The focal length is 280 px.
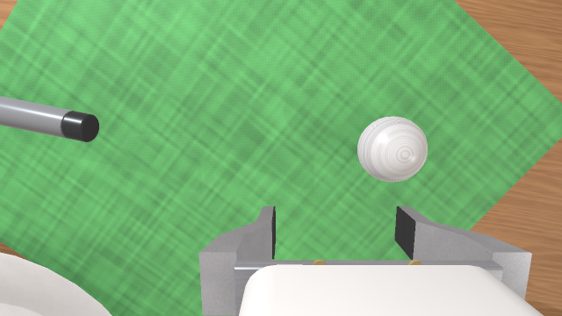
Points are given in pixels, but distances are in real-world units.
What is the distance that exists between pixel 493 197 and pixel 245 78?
190 millimetres

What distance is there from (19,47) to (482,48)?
0.298 metres

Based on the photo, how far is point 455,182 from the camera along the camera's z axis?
0.194 metres

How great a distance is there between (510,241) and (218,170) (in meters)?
0.217

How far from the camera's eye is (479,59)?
7.07 inches

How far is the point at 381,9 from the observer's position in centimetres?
17.5

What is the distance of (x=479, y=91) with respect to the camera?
0.601ft

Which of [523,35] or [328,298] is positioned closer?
[328,298]

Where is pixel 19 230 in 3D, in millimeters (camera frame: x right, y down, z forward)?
(-190, 53, 203)

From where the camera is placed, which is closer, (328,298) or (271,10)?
(328,298)

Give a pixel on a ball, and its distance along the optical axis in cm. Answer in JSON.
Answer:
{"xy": [392, 148], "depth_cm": 15.1}

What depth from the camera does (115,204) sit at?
0.199m

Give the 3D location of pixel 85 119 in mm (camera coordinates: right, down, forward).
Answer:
(-121, -24, 173)

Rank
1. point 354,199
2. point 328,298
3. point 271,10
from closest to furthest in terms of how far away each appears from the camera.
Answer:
1. point 328,298
2. point 271,10
3. point 354,199

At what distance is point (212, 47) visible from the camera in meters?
0.179

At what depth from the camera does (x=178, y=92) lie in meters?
0.184

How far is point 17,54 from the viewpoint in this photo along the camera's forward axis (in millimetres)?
181

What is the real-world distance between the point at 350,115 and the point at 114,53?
0.523 ft
